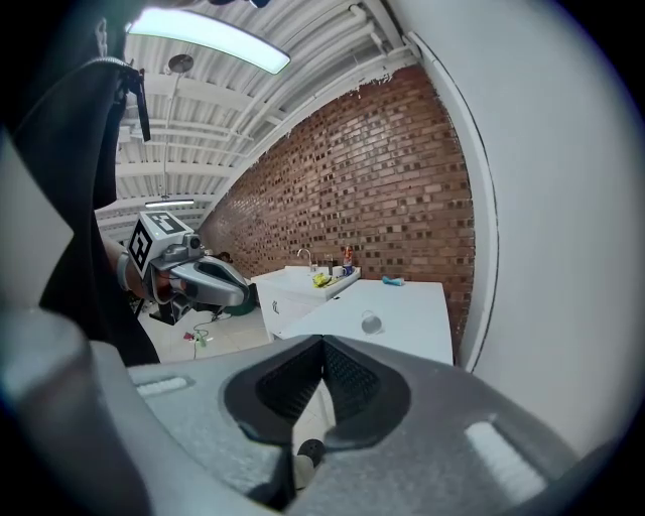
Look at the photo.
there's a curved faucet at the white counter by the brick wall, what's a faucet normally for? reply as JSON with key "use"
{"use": "dispensing water for washing or filling things"}
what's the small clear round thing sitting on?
the white tabletop
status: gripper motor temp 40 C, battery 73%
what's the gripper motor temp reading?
40 C
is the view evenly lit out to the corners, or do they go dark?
corners go dark
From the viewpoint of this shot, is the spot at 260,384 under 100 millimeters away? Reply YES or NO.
YES
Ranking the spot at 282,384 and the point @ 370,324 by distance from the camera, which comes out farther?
The point @ 370,324
